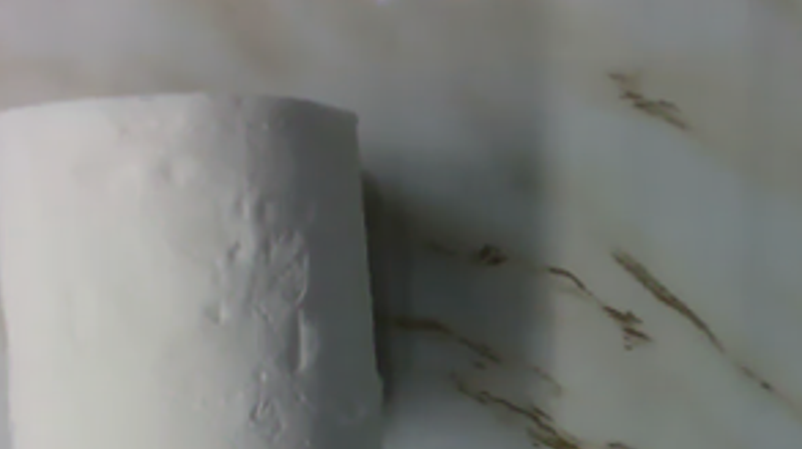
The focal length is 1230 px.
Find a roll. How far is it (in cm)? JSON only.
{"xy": [179, 212], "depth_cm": 32.5}
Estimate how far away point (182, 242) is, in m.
0.325
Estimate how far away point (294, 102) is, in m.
0.342
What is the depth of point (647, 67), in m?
0.425
